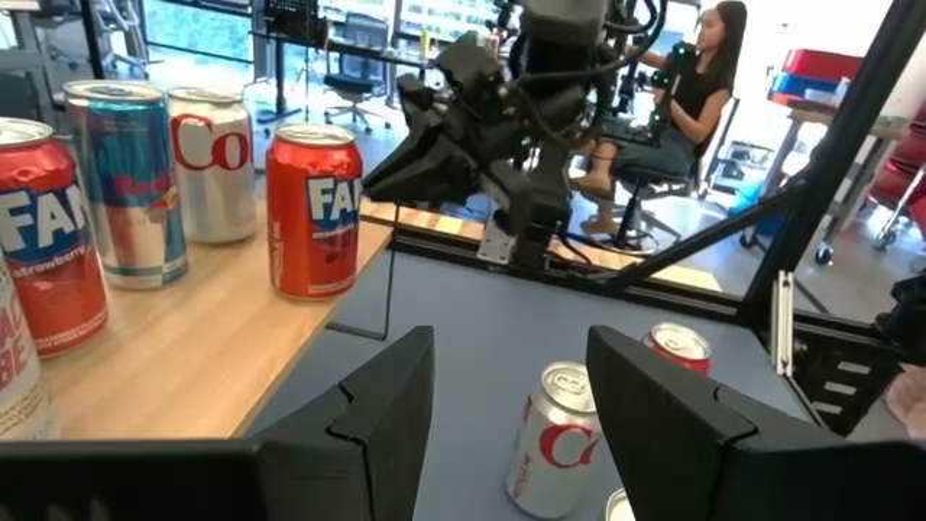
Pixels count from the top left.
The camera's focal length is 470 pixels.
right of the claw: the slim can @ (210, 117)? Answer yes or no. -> no
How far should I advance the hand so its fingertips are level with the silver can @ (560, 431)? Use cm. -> 18.7 centimeters
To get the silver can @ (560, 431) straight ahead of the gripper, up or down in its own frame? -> down
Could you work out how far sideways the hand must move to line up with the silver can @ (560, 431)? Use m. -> 0.058 meters right
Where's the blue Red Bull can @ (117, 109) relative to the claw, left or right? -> left
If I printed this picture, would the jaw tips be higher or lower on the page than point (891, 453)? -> higher
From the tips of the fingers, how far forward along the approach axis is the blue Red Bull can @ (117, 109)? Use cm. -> 19.6 centimeters
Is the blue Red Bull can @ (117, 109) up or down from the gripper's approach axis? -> up
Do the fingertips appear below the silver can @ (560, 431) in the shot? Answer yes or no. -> no
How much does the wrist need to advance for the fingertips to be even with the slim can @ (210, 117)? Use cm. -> 27.6 centimeters
